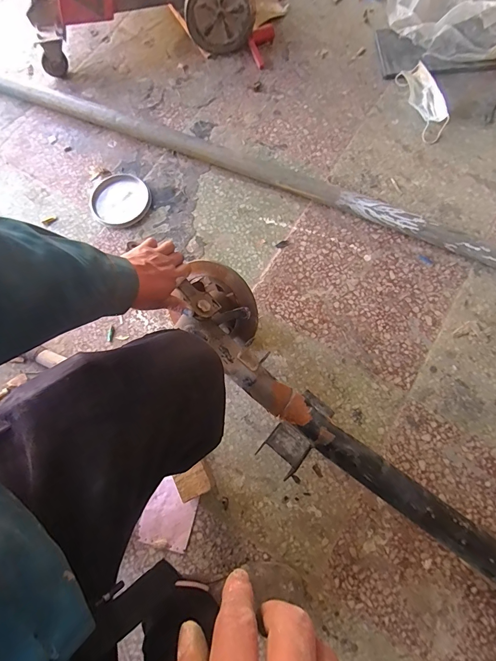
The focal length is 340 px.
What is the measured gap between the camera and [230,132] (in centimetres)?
91.6

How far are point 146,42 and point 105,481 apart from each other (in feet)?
3.992

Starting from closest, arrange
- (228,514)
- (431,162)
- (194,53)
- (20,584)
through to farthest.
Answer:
(20,584), (228,514), (431,162), (194,53)

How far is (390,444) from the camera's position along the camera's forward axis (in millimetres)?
692

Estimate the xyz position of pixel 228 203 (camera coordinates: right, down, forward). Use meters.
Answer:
(-0.049, -0.318, 0.859)

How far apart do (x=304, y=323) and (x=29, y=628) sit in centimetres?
64.8

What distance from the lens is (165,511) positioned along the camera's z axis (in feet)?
2.181

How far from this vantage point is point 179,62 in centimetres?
99.0

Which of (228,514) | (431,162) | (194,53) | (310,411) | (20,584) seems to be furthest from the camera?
(194,53)

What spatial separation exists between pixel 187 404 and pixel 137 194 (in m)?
0.627

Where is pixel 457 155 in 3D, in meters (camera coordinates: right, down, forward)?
(0.537, -0.447, 0.876)

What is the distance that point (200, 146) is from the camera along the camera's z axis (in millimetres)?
855

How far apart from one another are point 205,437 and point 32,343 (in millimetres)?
252

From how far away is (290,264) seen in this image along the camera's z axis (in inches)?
31.76

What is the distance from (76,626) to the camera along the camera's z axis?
0.240 meters

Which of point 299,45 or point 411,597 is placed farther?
point 299,45

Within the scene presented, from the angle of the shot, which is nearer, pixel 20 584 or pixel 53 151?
pixel 20 584

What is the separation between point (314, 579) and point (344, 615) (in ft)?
0.243

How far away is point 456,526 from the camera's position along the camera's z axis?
528 millimetres

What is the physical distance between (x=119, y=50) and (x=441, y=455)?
1366 millimetres

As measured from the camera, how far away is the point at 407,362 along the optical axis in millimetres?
735

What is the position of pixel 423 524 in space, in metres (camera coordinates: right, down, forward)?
(0.275, 0.304, 0.537)
